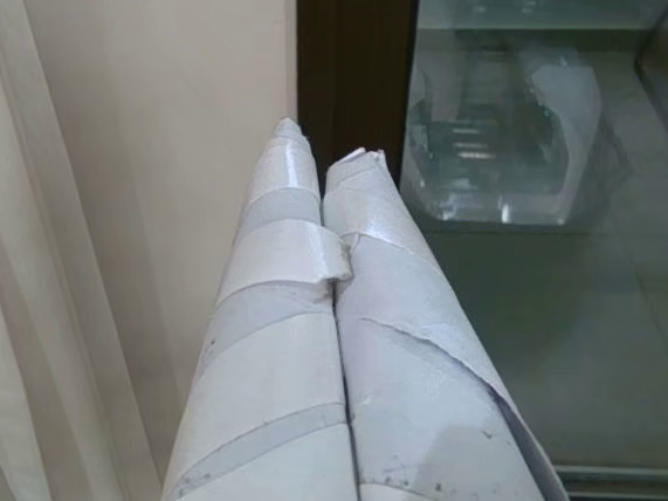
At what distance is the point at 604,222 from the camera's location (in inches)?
34.28

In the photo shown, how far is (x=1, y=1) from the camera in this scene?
1.622 feet

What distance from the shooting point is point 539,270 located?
0.925 metres

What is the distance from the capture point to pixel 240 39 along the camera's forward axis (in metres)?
0.533

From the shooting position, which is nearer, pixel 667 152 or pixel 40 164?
pixel 40 164

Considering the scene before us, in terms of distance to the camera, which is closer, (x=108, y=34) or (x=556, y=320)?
(x=108, y=34)

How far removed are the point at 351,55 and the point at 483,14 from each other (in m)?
0.123

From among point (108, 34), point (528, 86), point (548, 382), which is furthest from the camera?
point (548, 382)

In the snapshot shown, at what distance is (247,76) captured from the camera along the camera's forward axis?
1.826ft

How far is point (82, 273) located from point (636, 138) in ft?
1.805

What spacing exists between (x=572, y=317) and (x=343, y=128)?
44.7 centimetres

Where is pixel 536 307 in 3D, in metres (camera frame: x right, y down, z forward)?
(0.246, 0.070, 0.976)

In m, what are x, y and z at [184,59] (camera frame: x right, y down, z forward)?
(-0.109, -0.138, 0.544)

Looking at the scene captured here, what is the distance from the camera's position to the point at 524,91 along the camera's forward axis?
2.427 ft

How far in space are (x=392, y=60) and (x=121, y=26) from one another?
241mm

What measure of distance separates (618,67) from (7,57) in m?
0.528

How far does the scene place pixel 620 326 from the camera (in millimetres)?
1005

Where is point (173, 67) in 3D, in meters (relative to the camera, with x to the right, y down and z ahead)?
(-0.118, -0.133, 0.549)

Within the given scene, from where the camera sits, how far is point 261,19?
1.718 feet

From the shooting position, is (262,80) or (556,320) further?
(556,320)

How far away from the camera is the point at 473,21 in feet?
2.238

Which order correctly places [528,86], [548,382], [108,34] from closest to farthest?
[108,34], [528,86], [548,382]

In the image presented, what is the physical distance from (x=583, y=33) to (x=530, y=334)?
0.440 meters
